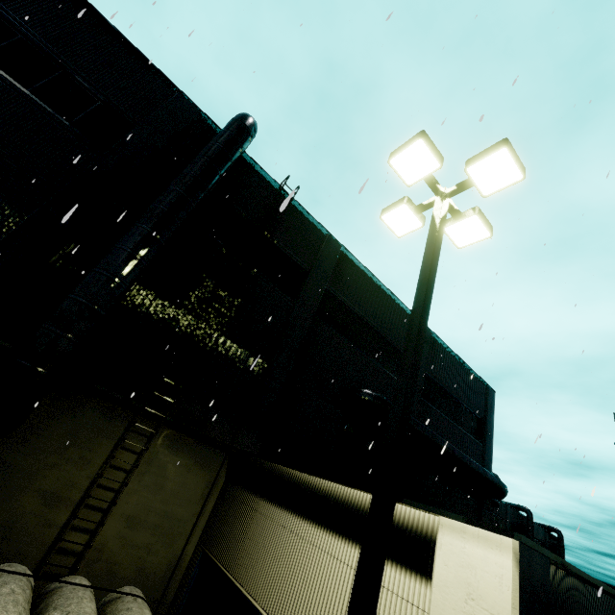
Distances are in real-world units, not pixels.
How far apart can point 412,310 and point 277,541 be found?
18.9ft

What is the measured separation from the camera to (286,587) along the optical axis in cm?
571

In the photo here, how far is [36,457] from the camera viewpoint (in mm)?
7176

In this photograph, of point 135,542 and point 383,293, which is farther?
point 383,293

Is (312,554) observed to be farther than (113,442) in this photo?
No

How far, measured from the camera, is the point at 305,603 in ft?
17.3

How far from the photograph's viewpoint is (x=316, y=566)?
5.52m

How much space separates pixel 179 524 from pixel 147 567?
108cm

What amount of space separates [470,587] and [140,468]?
8.05m

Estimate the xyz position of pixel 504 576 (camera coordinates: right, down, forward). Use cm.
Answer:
(225, 305, 350)

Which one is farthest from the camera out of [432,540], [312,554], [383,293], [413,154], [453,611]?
[383,293]

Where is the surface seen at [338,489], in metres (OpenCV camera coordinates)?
(0.62, 3.62, 6.11)

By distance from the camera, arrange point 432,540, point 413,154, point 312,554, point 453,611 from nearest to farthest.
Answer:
1. point 453,611
2. point 432,540
3. point 413,154
4. point 312,554

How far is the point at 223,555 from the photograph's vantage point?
24.5 feet

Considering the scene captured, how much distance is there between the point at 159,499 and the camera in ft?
27.7

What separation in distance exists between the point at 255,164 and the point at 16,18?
25.5 ft

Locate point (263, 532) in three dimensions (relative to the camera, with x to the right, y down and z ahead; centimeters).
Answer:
(-99, 508, 693)

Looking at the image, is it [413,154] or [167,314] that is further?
[167,314]

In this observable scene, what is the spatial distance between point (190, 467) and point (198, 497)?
887 mm

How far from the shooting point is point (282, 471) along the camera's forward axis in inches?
302

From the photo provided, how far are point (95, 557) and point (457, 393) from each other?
728 inches

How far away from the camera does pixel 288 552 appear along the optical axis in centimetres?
614

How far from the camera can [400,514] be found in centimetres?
496
